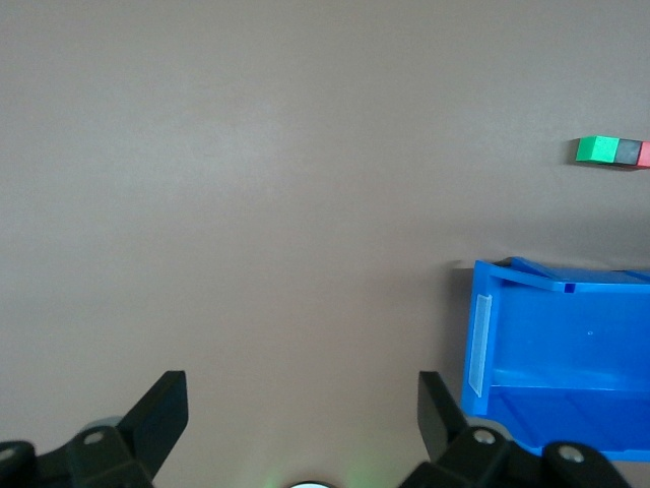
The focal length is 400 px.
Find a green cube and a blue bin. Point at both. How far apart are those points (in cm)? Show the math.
Green cube: pixel (594, 147), depth ≈ 54.4 cm
Blue bin: pixel (559, 355), depth ≈ 64.3 cm
Gap in the image plane ≈ 31.6 cm
Depth gap = 64.3 − 54.4 = 9.9 cm
Distance = √(gap in the image plane² + depth gap²) = √(31.6² + 9.9²) = 33.1 cm
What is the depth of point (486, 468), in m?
0.093
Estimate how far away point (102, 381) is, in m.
0.678
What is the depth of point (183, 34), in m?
0.574
